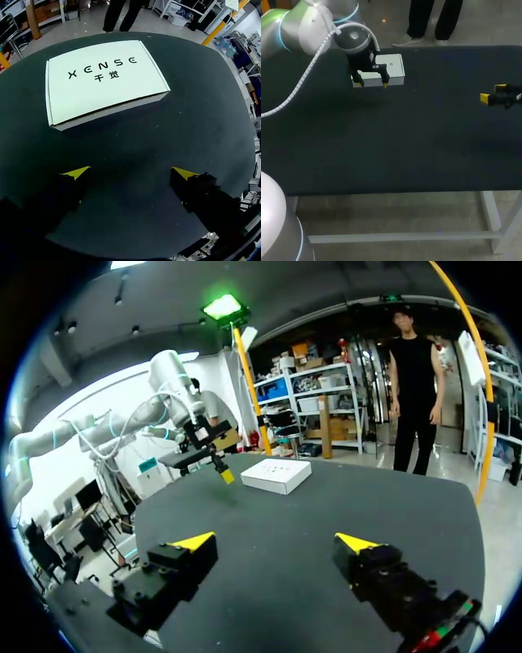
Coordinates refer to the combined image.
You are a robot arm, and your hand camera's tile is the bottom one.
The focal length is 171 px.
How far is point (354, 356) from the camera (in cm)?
203.4
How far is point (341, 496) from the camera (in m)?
0.409
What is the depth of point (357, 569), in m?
0.081
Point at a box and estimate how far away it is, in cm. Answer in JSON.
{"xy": [277, 473], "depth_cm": 53.0}
